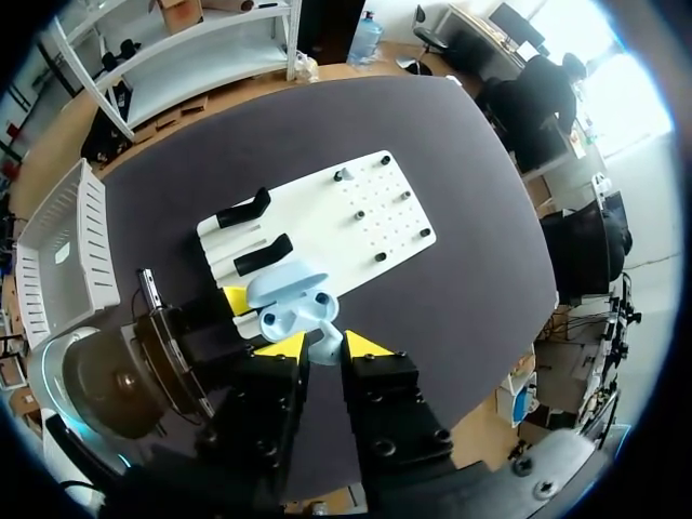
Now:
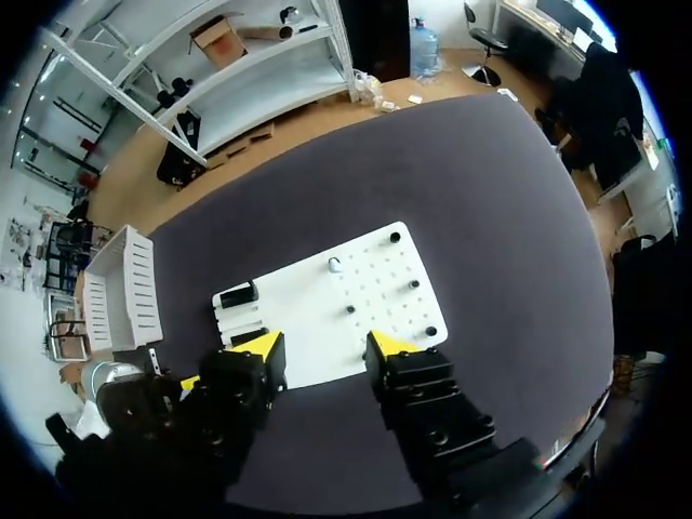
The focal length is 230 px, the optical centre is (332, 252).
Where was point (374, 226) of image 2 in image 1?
[365, 152]
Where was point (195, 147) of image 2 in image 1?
[125, 119]
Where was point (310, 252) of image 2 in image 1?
[310, 170]
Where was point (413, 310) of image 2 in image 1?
[408, 217]
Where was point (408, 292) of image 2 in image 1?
[401, 202]
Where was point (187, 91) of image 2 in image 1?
[133, 54]
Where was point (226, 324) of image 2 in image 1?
[216, 255]
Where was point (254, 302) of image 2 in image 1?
[256, 219]
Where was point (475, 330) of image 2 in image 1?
[453, 236]
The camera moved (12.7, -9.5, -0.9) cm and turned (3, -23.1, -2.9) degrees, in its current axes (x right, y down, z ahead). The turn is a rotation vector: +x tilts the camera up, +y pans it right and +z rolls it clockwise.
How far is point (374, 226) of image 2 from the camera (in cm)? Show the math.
Same point in image 1: (365, 152)
Lens distortion: too large to triangulate
Depth by eye ≈ 29.3 cm
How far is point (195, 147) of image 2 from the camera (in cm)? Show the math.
Same point in image 1: (125, 119)
Lens distortion: too large to triangulate
Depth by eye ≈ 127.3 cm
